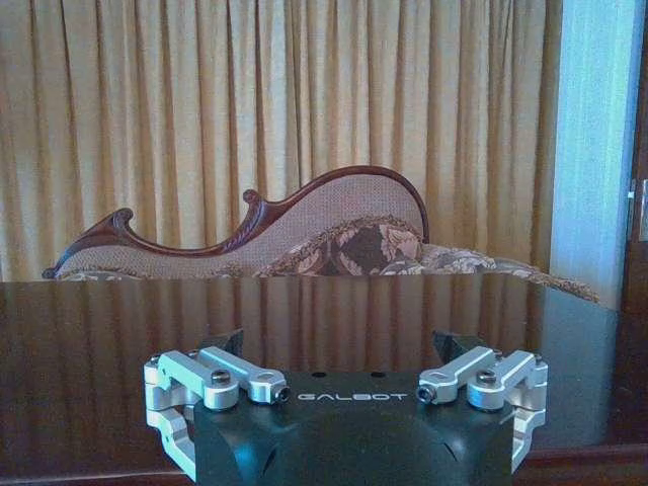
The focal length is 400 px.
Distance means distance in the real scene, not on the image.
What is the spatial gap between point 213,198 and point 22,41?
1.278m

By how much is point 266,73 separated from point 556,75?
1713 mm

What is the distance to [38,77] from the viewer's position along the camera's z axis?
2.116m

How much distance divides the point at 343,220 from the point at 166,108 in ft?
4.103

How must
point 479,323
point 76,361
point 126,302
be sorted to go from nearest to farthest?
point 76,361
point 479,323
point 126,302

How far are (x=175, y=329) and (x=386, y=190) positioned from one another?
1.499 m

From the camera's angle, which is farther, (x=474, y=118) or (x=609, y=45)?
(x=474, y=118)

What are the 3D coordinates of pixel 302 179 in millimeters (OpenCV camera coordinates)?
(-99, -384, 2301)

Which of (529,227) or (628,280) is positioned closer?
(628,280)

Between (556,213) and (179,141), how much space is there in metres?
2.044

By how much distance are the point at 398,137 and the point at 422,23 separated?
2.161 ft

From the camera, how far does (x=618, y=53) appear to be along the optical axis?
160.4 cm

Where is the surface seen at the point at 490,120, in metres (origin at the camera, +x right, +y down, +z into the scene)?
(1.025, -0.749, 2.358)

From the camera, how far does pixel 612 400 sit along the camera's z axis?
0.254 meters

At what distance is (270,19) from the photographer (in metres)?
2.164

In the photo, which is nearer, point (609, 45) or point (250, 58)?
point (609, 45)

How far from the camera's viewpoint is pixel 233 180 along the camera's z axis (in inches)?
89.32

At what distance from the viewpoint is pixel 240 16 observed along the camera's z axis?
216.1 cm

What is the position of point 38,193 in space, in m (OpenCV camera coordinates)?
(-1.569, -0.292, 2.196)

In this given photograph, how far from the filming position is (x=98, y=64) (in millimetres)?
2140

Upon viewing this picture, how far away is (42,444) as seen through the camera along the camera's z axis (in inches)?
8.22

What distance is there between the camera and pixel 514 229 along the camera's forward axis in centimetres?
246.1

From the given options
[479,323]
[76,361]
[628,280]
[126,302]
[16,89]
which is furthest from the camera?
[16,89]
